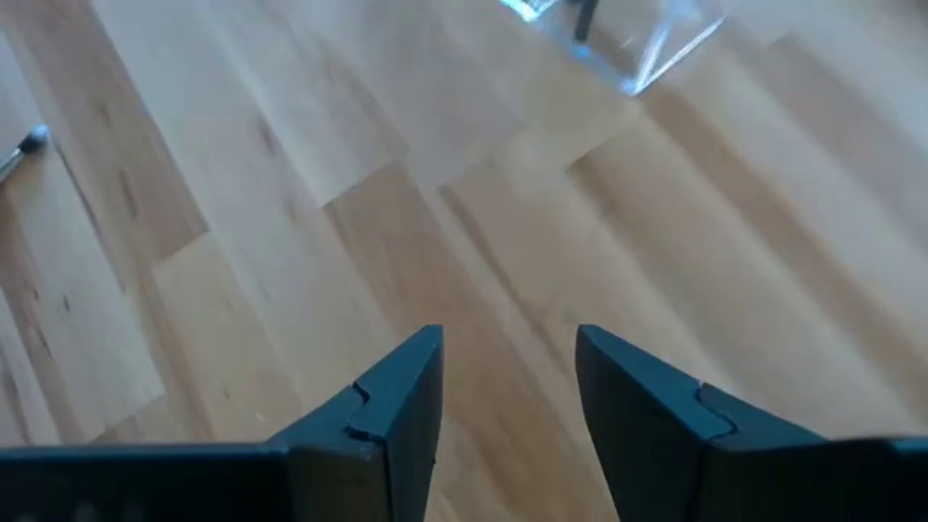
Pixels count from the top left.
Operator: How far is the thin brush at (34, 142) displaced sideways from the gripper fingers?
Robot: 20.9 cm left.
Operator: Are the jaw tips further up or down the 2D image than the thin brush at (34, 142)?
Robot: Down.
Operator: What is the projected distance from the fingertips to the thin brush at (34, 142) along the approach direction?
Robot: 12.1 cm.
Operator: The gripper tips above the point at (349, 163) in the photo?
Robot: No.
